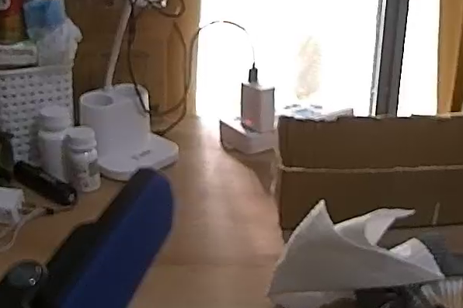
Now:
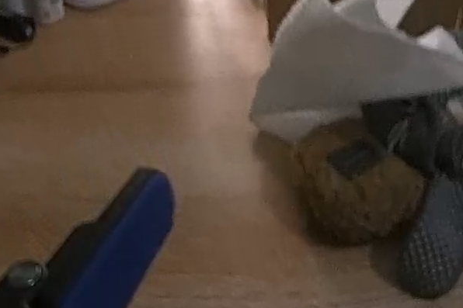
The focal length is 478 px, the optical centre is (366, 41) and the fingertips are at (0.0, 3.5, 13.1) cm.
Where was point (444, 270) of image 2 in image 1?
out of view
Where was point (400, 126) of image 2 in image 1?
out of view
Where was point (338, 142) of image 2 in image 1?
out of view
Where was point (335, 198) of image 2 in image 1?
out of view
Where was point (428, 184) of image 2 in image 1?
out of view
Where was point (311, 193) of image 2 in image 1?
out of view
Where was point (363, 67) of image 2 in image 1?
[355, 267]
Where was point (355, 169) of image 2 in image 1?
out of view
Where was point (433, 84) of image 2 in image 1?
[407, 280]
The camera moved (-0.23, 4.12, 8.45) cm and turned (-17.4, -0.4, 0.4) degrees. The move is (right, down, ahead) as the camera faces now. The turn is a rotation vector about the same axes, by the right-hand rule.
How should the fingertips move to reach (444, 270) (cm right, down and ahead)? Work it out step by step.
In image 1: out of view, so can't triangulate
Depth by eye ≈ 17.6 cm
Right of the camera ≈ 3.2 cm
Down from the camera ≈ 9.3 cm
Offset = (right, down, depth) - fingertips = (3.2, 9.3, 17.6) - (0.0, 3.5, 13.1) = (3.2, 5.8, 4.5) cm
Between the fingers? no
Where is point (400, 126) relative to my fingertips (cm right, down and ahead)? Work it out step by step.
In image 1: out of view, so can't triangulate
Depth by eye ≈ 22.6 cm
Right of the camera = (x - centre x) · depth / focal length = (400 - 366) · 22.6 / 478 = 1.6 cm
Down from the camera = (y - centre y) · depth / focal length = (126 - 41) · 22.6 / 478 = 4.0 cm
Offset = (right, down, depth) - fingertips = (1.6, 4.0, 22.6) - (0.0, 3.5, 13.1) = (1.6, 0.5, 9.5) cm
Between the fingers? no
